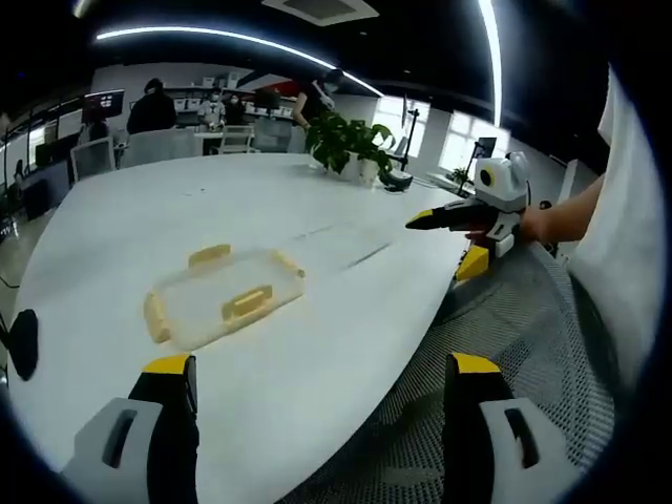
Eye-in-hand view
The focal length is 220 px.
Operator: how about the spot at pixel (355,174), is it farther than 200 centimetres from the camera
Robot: No.
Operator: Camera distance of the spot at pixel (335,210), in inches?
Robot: 20.3
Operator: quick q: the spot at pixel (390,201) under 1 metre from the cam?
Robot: Yes.
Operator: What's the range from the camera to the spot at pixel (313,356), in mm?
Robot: 188
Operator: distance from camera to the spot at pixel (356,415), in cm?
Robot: 14.4
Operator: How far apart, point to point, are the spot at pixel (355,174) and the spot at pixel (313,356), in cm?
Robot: 80.1
